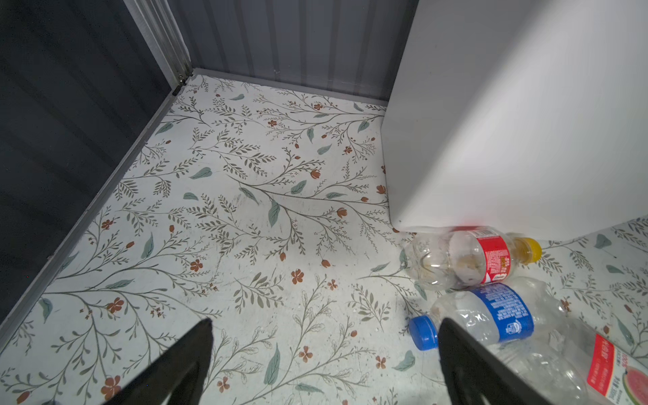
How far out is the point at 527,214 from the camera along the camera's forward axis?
26.2 cm

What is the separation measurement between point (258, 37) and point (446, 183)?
42.0 centimetres

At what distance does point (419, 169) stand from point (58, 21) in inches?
18.88

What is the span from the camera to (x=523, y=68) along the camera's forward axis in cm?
12.4

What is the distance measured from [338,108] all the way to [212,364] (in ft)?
1.337

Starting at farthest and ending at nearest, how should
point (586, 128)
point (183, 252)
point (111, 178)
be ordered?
point (111, 178), point (183, 252), point (586, 128)

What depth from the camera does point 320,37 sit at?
40.8cm

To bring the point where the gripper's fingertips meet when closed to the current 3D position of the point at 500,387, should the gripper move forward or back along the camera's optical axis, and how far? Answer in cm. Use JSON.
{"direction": "back", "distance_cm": 3.3}

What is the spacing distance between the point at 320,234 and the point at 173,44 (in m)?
0.463

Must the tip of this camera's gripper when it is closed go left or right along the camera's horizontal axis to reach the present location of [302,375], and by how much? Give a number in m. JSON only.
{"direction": "left", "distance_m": 0.022}

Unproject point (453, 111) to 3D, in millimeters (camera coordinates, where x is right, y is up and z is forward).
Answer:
(100, 67, 177)

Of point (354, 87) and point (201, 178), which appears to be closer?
point (201, 178)

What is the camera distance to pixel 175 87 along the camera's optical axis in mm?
497

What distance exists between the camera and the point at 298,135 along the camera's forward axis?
0.398m

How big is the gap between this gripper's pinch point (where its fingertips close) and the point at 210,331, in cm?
4.7

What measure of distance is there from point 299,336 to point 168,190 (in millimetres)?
265

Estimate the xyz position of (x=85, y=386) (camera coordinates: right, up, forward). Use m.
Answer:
(-0.240, -0.172, 0.227)

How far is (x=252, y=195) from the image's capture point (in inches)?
13.29

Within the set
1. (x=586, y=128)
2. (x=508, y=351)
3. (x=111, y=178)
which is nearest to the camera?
(x=586, y=128)

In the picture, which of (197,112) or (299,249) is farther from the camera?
(197,112)

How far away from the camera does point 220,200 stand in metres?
0.331

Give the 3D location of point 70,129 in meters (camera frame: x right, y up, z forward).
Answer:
(-0.361, 0.097, 0.323)

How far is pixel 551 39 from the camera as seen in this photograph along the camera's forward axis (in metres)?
0.110

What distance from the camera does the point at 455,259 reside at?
25.3 centimetres

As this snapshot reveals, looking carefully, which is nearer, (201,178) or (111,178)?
(201,178)

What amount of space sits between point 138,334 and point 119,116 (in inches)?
13.49

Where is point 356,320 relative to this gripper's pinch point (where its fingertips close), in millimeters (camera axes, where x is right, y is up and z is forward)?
(39, -80, 175)
